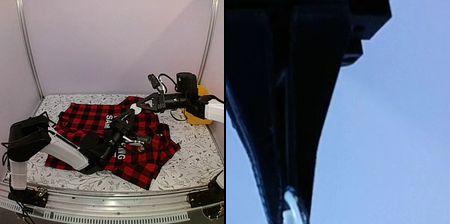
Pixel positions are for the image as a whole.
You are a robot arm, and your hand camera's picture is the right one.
Question: Give me the depth of the point at (352, 152). Tell me briefly.
Answer: 66 cm from the camera.

Question: What is the distance between the camera and the point at (391, 49)? Tell me briefly.
Answer: Around 66 cm.

Question: The point at (335, 189) to the point at (352, 152), how far? Tell me briefly.
Answer: Around 8 cm.

Question: Tell me the distance between the point at (282, 182) and the point at (264, 10). Answer in a sentence.
Answer: They're about 5 cm apart.

Question: What's the range from the camera to the point at (382, 93)? Tell me briefly.
Answer: Close to 65 cm.

Question: Which is the more faraway one, the point at (335, 189) or the point at (245, 8)? Answer in a sentence.
Answer: That would be the point at (335, 189).

Question: Tell me how far into the scene the point at (264, 10) sits, measured from the camera. Tell me briefly.
Answer: Roughly 9 cm.

Question: Give the depth of the point at (282, 182) relative to the camera. Tell me briefly.
Answer: 10 cm or so.

